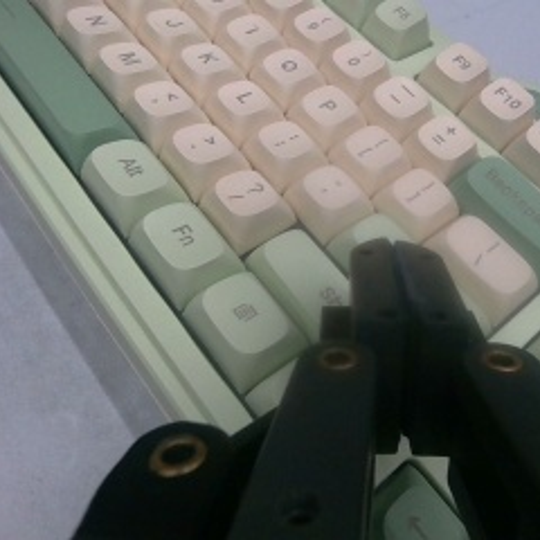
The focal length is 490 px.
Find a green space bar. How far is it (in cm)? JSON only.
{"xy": [82, 120], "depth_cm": 12.0}
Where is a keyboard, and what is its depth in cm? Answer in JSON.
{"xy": [226, 138], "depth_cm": 12.5}
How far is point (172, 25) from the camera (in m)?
0.143
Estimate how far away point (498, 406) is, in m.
0.061
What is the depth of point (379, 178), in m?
0.128
